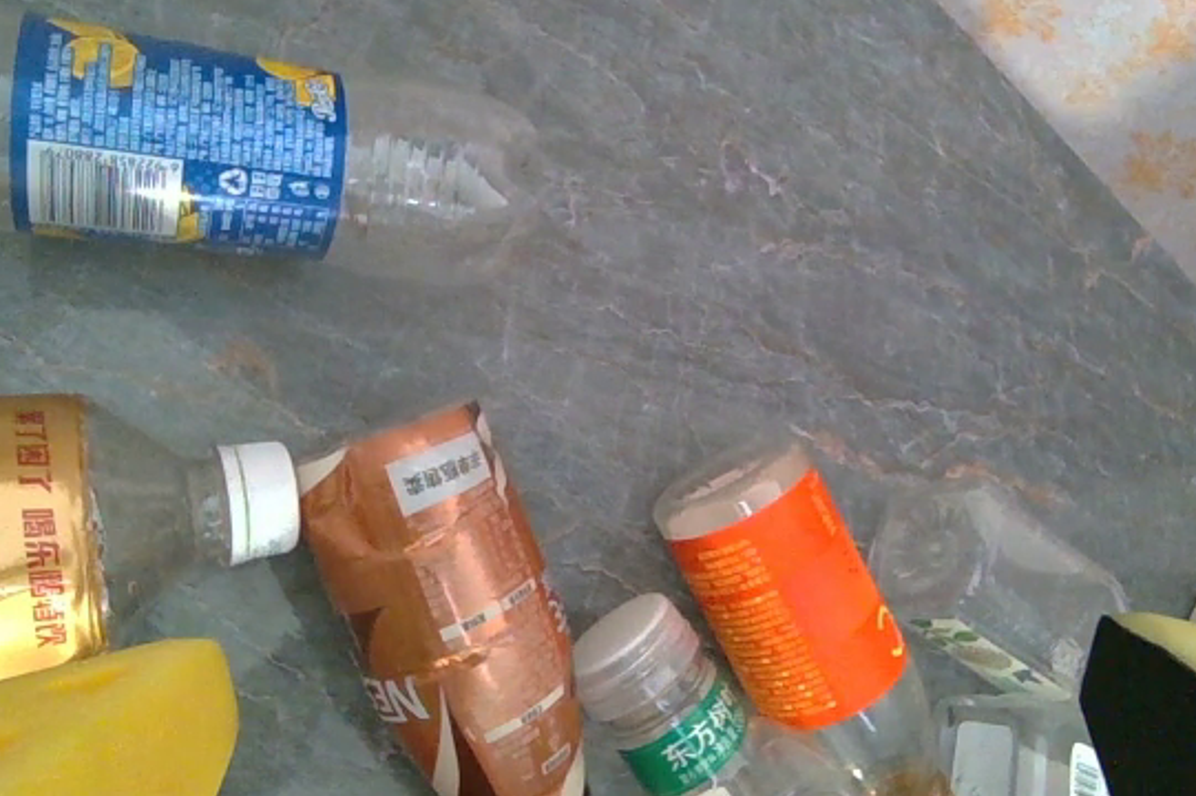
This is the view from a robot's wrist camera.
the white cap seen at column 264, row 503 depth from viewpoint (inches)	8.5
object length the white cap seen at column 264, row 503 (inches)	1.1
